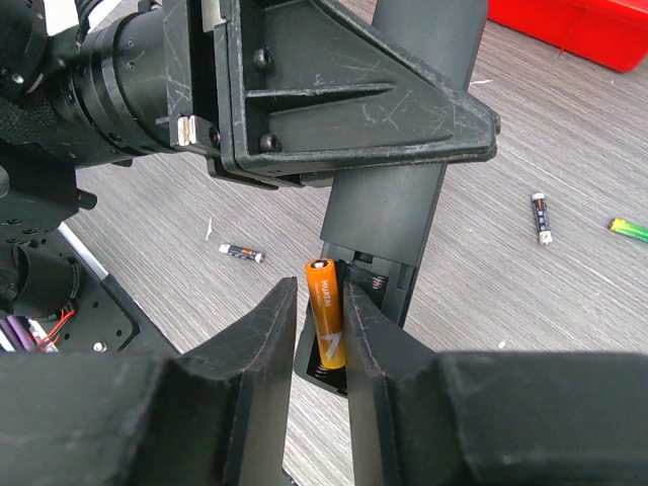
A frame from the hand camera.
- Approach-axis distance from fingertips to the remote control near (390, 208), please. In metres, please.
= 0.014
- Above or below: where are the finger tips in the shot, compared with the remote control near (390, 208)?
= below
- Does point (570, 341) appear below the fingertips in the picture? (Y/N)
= Y
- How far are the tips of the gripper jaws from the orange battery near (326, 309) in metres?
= 0.011
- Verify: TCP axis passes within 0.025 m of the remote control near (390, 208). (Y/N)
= N
